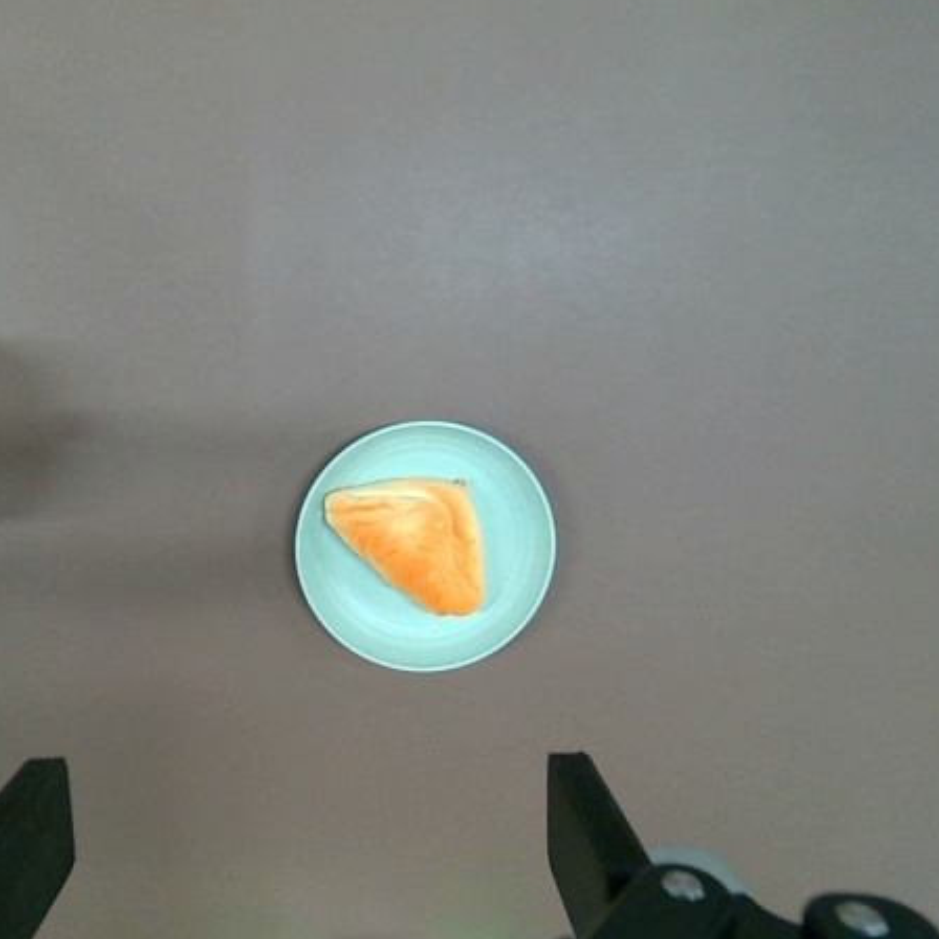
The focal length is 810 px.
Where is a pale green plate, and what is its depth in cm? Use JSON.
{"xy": [365, 615], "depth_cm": 64.2}
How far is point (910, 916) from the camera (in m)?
0.09
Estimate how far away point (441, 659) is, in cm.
64.4
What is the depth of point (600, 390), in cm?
62.4
